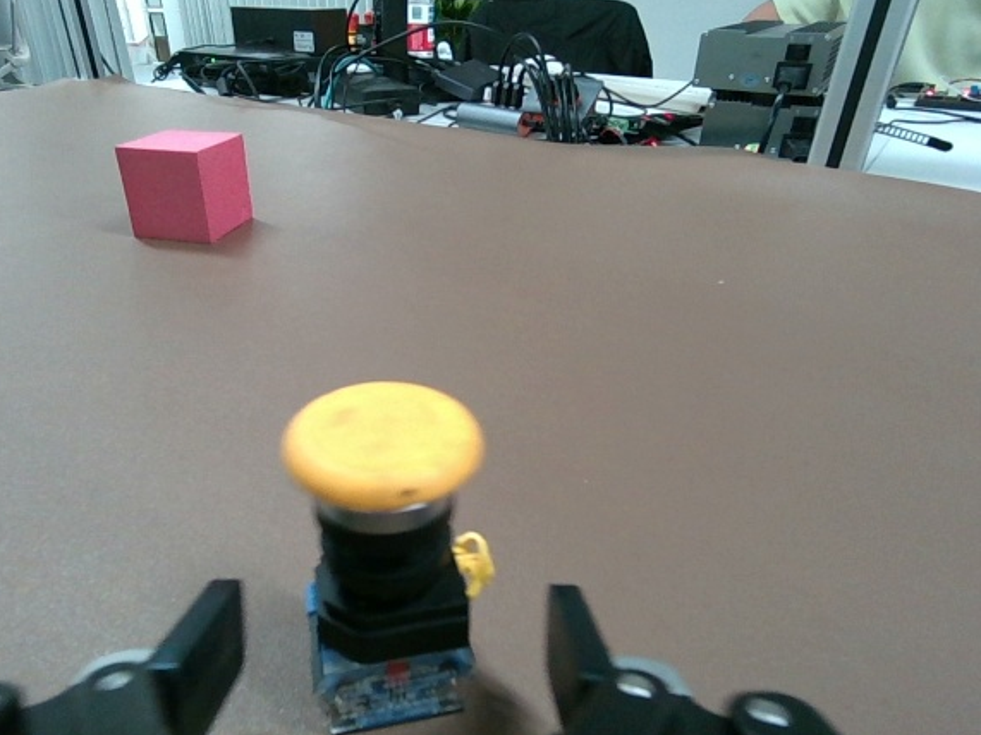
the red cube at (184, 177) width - 7.8 cm
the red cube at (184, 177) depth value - 41.3 cm
